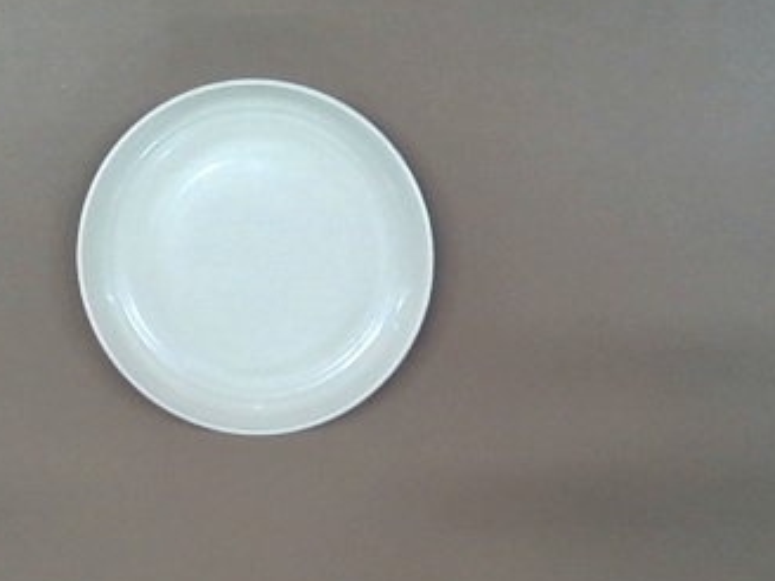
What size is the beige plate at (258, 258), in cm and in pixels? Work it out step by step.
Real size ~ 19.9 cm
Opposite edges: (128, 131), (382, 384)
Size in the image = sqrt((382 - 128)**2 + (384 - 131)**2) = 359 px
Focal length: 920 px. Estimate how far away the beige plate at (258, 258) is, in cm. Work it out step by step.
Distance from the camera = focal length * real size / size in the image = 920 * 19.9 / 359 = 51.0 cm
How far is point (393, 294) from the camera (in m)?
0.524
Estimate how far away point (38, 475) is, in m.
0.569
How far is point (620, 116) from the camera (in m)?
0.510
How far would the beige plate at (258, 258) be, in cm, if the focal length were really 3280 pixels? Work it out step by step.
Distance from the camera = focal length * real size / size in the image = 3280 * 19.9 / 359 = 181.8 cm
